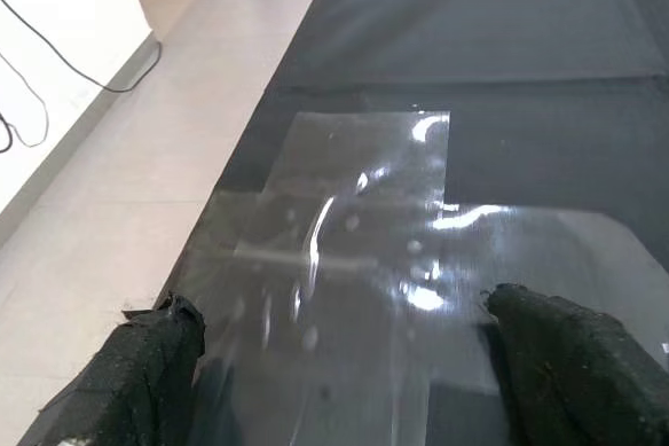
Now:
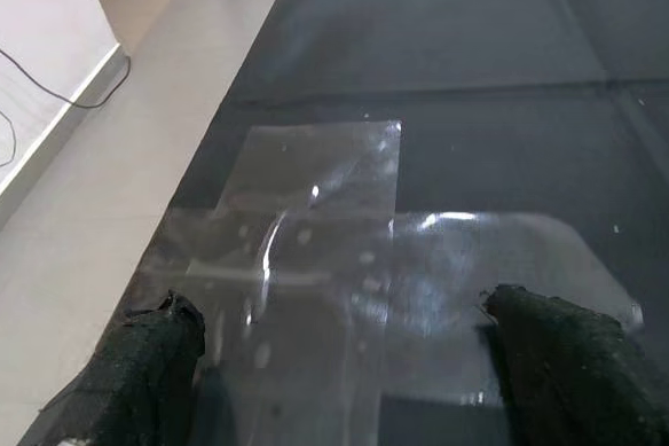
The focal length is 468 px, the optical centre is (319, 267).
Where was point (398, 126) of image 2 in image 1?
[446, 118]
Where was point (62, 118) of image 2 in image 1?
[93, 102]
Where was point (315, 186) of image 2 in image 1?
[363, 173]
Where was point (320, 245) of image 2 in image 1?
[367, 233]
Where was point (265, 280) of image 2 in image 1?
[313, 264]
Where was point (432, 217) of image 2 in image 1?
[482, 208]
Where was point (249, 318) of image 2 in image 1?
[297, 301]
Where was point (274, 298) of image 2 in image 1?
[322, 282]
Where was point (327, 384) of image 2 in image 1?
[376, 369]
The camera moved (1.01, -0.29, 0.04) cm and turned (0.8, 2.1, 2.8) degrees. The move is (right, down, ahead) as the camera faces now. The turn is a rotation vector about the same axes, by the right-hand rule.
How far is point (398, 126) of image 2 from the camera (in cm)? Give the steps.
Match in image 1: (446, 118)
Lens distortion: small
Corrected for the turn = (446, 118) rotated by (-0.8, -2.1, -2.8) degrees = (420, 121)
Shift in x = 420 − 398 = 22 px
Pixels from centre = 420 − 319 = 101 px
Depth = (focal length × move right − pixels from centre × move ahead) / shift = (468 × 1.01 − 101 × 0.04) / 22 = (472.68 − 4.04) / 22 = 468.64 / 22 = 21.3 cm
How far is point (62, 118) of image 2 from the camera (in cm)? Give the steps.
Match in image 1: (93, 102)
Lens distortion: small
Corrected for the turn = (93, 102) rotated by (-0.8, -2.1, -2.8) degrees = (65, 118)
Shift in x = 65 − 62 = 3 px, too small to triangulate
Depth ≈ 135.3 cm
